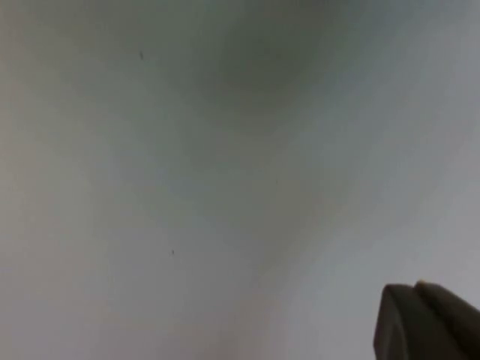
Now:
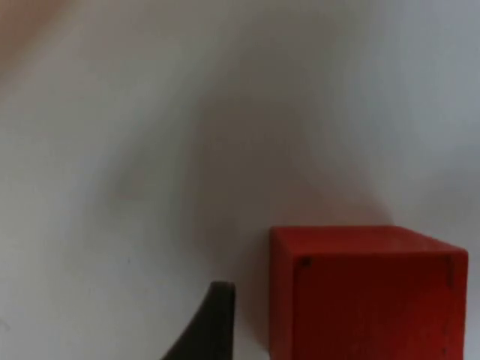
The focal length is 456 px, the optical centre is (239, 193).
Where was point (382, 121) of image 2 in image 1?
out of view
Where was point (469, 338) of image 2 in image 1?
out of view
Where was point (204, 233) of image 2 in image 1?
out of view
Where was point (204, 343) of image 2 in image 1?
on the gripper
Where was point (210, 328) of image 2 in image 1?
on the gripper
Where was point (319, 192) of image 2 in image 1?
out of view
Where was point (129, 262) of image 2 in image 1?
out of view
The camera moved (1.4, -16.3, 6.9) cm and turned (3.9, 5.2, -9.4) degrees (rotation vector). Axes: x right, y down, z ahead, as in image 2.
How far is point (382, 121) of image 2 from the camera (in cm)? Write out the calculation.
Same point in image 1: out of view, so can't triangulate
Estimated depth: about 17.2 cm
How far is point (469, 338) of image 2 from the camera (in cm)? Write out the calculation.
Same point in image 1: out of view, so can't triangulate
Estimated depth: about 17.8 cm
